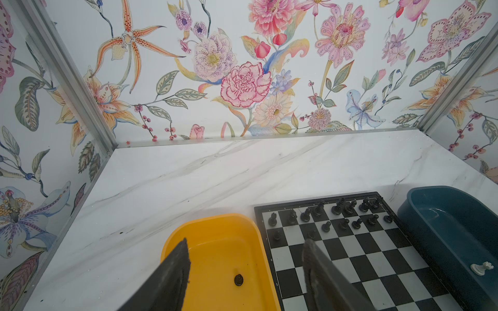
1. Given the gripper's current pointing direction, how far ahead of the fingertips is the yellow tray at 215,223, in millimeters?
about 177mm
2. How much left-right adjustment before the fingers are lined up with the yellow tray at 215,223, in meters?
left 0.056m
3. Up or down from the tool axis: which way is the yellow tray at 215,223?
down
